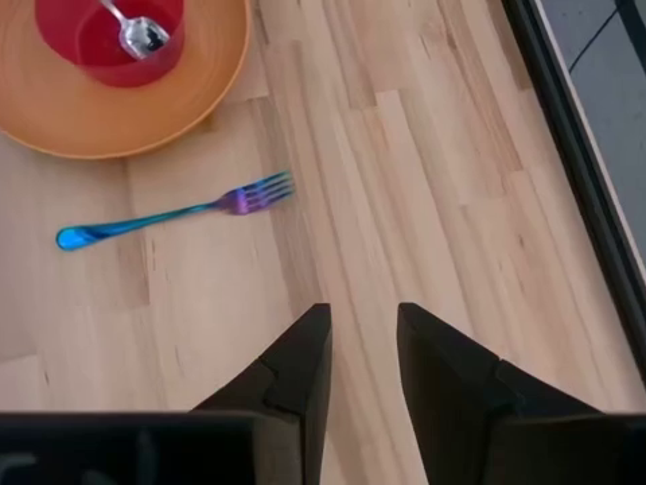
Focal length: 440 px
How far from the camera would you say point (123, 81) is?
about 15.1 in
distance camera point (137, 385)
about 13.4 in
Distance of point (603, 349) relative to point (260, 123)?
about 14.1 in
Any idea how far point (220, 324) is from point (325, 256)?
about 4.0 in
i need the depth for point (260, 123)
about 15.6 in
